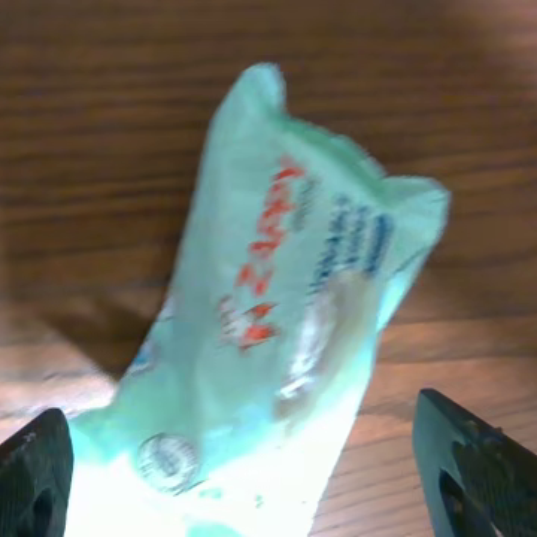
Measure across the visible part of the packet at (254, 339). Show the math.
Actual size ≈ 5.5 cm
Edges: (167, 298), (362, 390)
Apparent size = sqrt((362 - 167)^2 + (390 - 298)^2) = 216 px
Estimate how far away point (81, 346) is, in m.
0.14
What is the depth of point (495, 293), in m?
0.17
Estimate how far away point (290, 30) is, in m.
0.15
